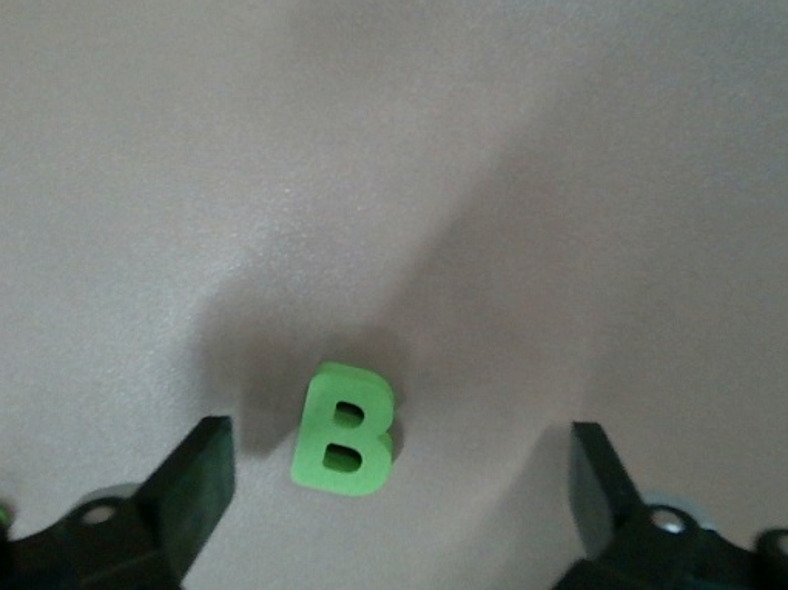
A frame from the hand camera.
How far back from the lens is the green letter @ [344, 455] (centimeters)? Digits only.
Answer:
15.6
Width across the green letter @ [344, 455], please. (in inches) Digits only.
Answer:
0.9
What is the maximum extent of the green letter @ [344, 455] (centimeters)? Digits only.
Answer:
3.2
